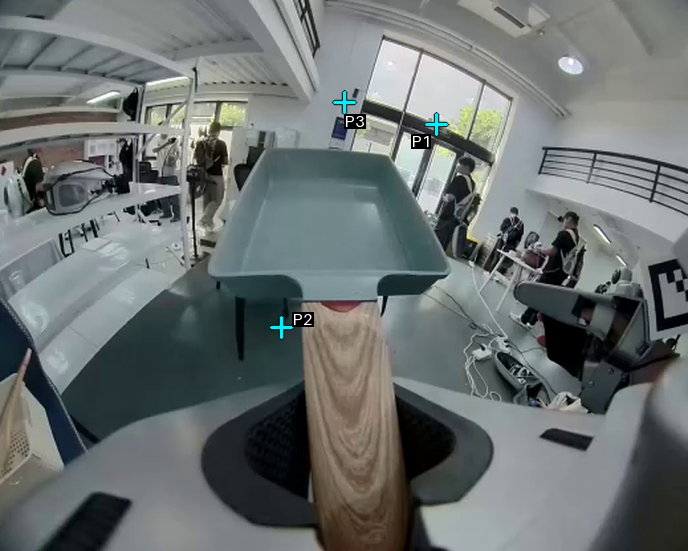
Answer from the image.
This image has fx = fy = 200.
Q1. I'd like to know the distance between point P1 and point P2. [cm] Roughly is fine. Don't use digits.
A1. five hundred ten centimetres

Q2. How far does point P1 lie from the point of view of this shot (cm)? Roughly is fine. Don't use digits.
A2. three hundred sixty-three centimetres

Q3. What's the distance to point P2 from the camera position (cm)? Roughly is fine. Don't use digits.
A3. one hundred thirty centimetres

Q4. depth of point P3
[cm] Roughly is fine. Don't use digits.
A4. three hundred thirty-six centimetres

